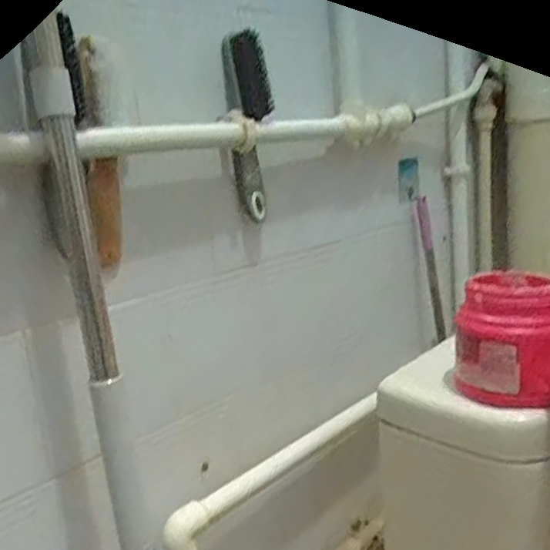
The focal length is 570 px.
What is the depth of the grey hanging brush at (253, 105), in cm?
65.5
